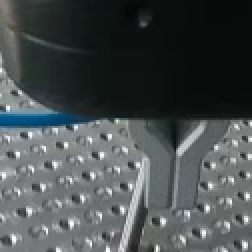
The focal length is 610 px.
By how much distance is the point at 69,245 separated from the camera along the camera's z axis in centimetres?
26.1

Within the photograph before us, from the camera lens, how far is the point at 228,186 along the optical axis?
12.71 inches

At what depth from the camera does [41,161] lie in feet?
1.014

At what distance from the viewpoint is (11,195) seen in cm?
28.5

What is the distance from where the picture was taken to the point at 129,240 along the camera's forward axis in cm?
25.1

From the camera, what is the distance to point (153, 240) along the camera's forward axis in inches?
10.76

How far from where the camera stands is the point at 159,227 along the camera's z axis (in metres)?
0.282

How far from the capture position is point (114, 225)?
27.8 centimetres

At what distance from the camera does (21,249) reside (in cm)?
25.3
